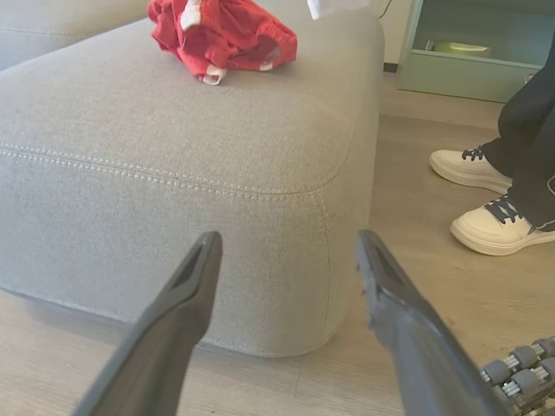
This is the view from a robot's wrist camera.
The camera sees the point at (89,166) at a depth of 33.3 cm.
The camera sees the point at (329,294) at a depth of 36.6 cm.
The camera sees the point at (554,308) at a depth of 60.6 cm.
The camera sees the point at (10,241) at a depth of 40.3 cm.
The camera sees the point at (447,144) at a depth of 107.5 cm.
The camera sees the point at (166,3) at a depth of 38.7 cm.
